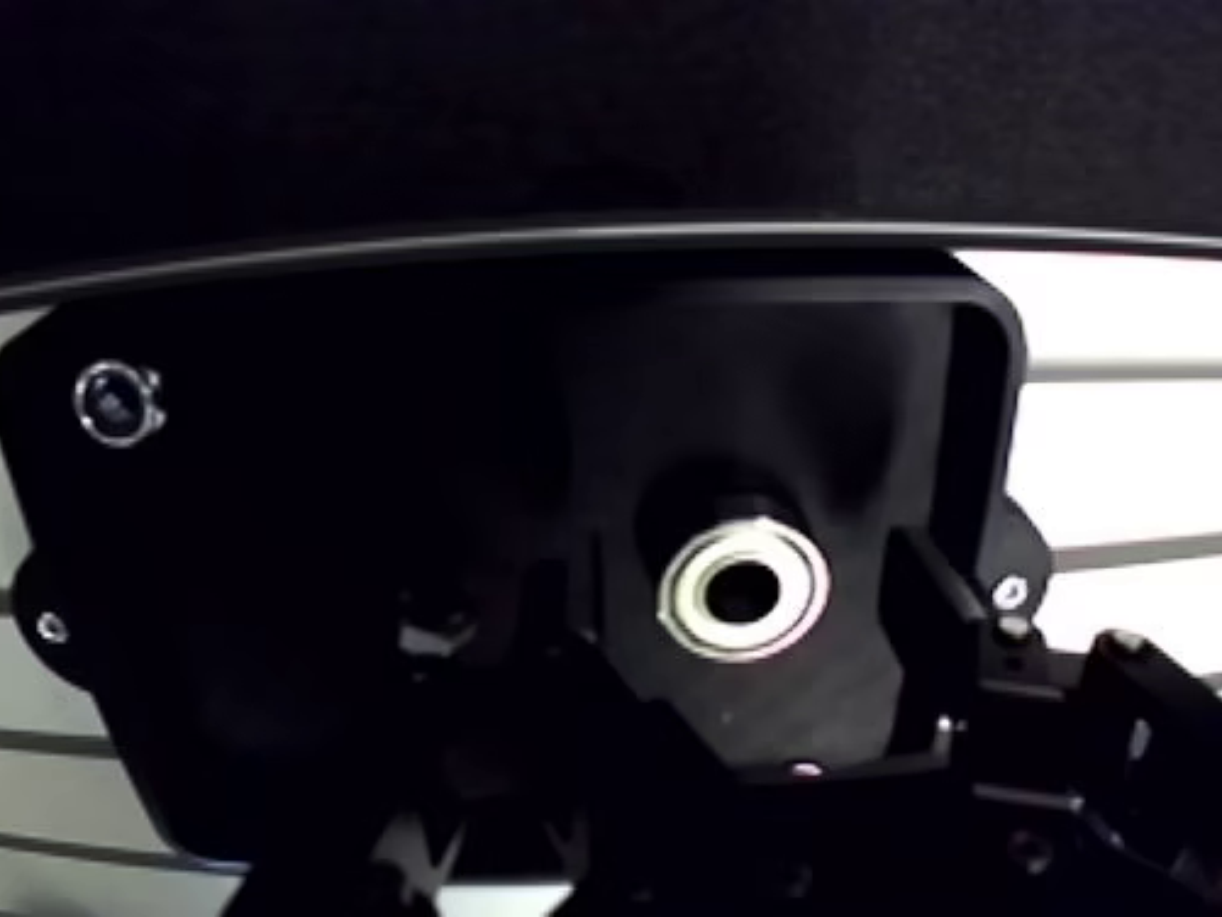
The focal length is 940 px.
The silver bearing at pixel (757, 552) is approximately 33 mm in width.
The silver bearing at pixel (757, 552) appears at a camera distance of 180 mm.
